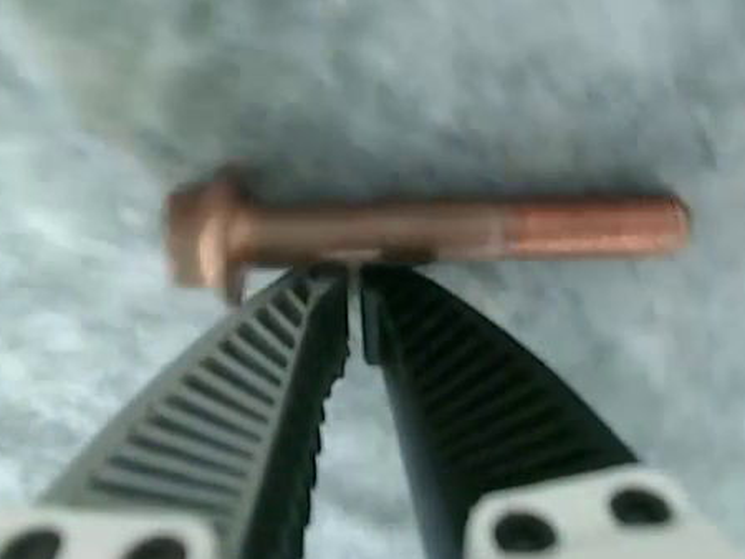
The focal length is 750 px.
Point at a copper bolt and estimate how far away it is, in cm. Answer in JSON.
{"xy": [426, 229], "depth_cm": 12.0}
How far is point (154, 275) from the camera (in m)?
0.133
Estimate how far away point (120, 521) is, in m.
0.071
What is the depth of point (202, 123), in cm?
11.9
